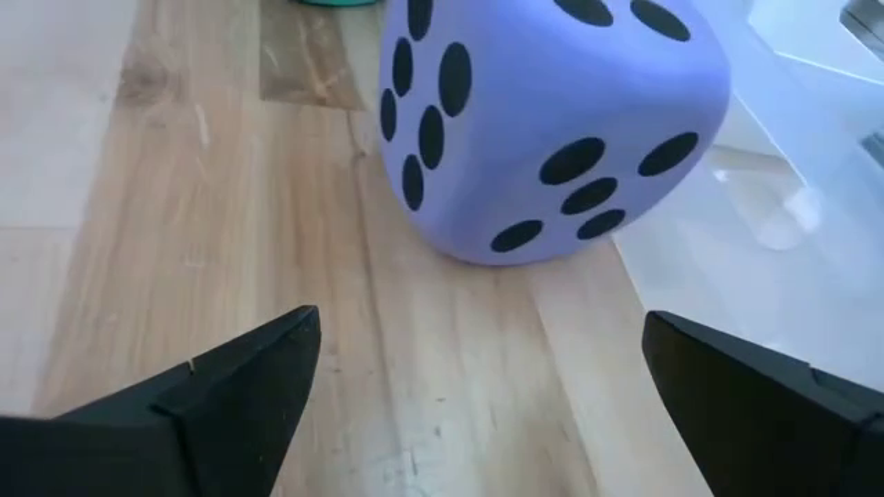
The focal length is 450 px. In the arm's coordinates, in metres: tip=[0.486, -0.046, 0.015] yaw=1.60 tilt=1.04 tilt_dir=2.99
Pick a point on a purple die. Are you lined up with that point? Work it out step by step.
Purple die: pixel (554, 124)
Going straight down, the gripper lands at: (451, 368)
Offset right in the picture: about 0.002 m
Offset up in the picture: about 0.028 m
Picture right, in the arm's axes = (cos(yaw), sin(yaw)) = (cos(1.60), sin(1.60)) = (-0.029, 1.000)
Picture up, in the arm's axes = (-sin(yaw), cos(yaw)) = (-1.000, -0.029)
Move = offset right * picture right + offset up * picture up = 0.002 * (-0.029, 1.000) + 0.028 * (-1.000, -0.029) = (-0.028, 0.001) m
Goal = tip + move = (0.486, -0.046) + (-0.028, 0.001) = (0.458, -0.045) m
Length of the move = sqrt((-0.028)^2 + 0.001^2) = 0.028 m
Lined up (within 0.02 m)? 0.028 >= 0.02, so no
